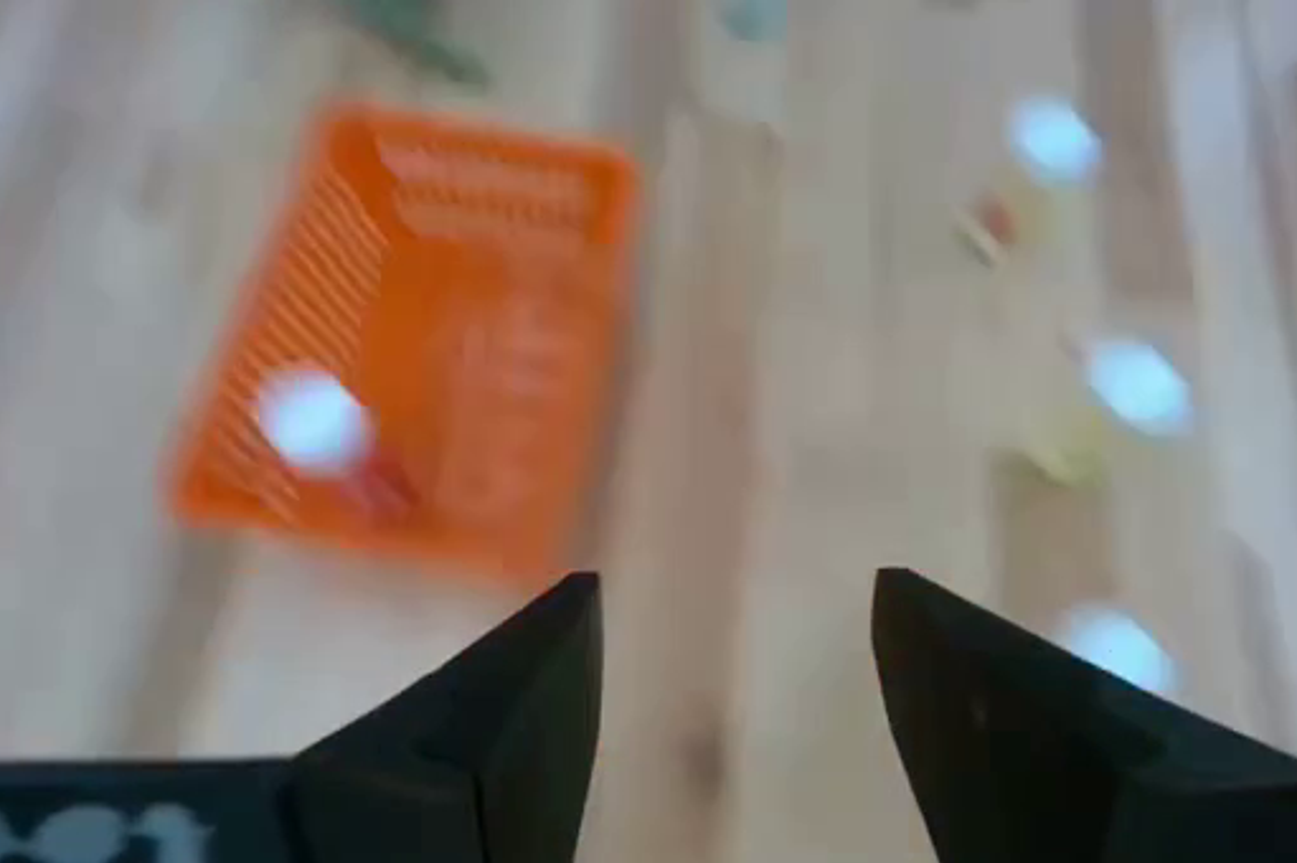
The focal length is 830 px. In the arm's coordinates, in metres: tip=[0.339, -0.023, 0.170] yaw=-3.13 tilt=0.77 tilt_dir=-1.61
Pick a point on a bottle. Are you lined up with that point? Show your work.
Bottle: at (310, 420)
Spot straight below the gripper: (677, 738)
Gap right in the image ~ -0.108 m
Gap up in the image ~ 0.080 m
Image right, in the arm's axes = (cos(yaw), sin(yaw)) = (cos(-3.13), sin(-3.13)) = (-1.000, -0.012)
Image up, in the arm's axes = (-sin(yaw), cos(yaw)) = (0.012, -1.000)
Move = gap right * image right + gap up * image up = -0.108 * (-1.000, -0.012) + 0.080 * (0.012, -1.000) = (0.109, -0.079) m
Goal = tip + move = (0.339, -0.023) + (0.109, -0.079) = (0.448, -0.102) m
Length of the move = sqrt(0.109**2 + (-0.079)**2) = 0.135 m
Lined up (within 0.02 m)? 0.135 >= 0.02, so no
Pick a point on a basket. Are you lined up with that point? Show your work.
Basket: at (450, 280)
Spot straight below the gripper: (677, 738)
Gap right in the image ~ -0.089 m
Gap up in the image ~ 0.171 m
Image right, in the arm's axes = (cos(yaw), sin(yaw)) = (cos(-3.13), sin(-3.13)) = (-1.000, -0.012)
Image up, in the arm's axes = (-sin(yaw), cos(yaw)) = (0.012, -1.000)
Move = gap right * image right + gap up * image up = -0.089 * (-1.000, -0.012) + 0.171 * (0.012, -1.000) = (0.091, -0.170) m
Goal = tip + move = (0.339, -0.023) + (0.091, -0.170) = (0.430, -0.193) m
Length of the move = sqrt(0.091**2 + (-0.170)**2) = 0.193 m
Lined up (within 0.02 m)? 0.193 >= 0.02, so no
